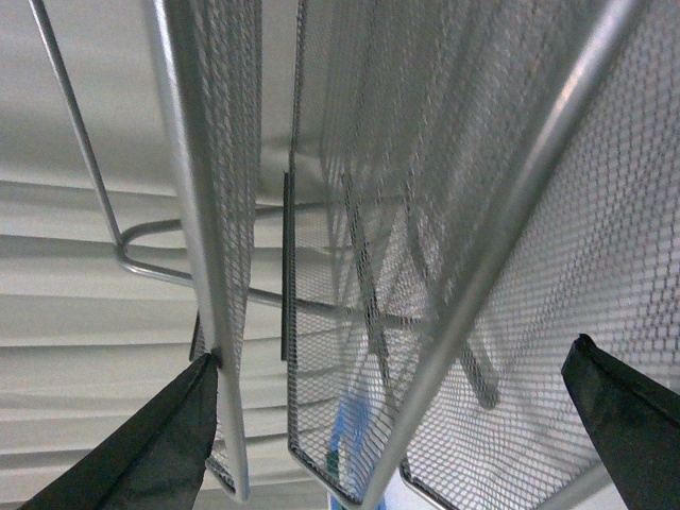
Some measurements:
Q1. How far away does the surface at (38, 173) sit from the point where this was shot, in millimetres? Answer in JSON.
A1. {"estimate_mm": 393}

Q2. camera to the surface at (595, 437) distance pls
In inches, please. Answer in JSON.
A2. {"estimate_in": 3.6}

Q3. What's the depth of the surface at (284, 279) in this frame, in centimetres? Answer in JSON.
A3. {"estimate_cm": 28.8}

